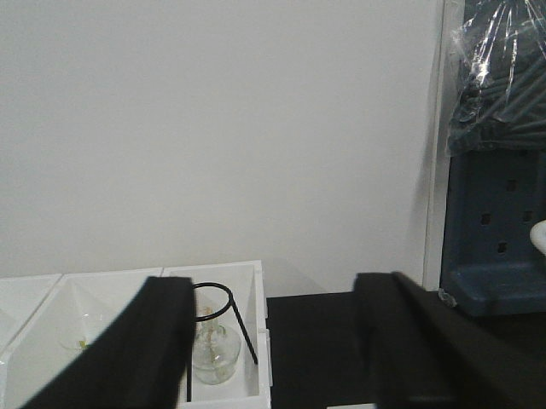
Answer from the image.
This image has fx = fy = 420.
**Which of these two is further from the camera: point 235,239, point 224,342?**
point 235,239

**Measure the straight-line distance from point 149,104 to point 470,45. Measure in inches. Round it. Digits only.**
19

**Looking at this photo, what's the depth of point 470,45 in inches? Round it. Digits only.**
23

**Give the depth of point 173,216 relative to the camera. Measure in inches. Round it. Digits only.**
28

**Depth reading at point 149,104 in inches? Round it. Digits only.**
26

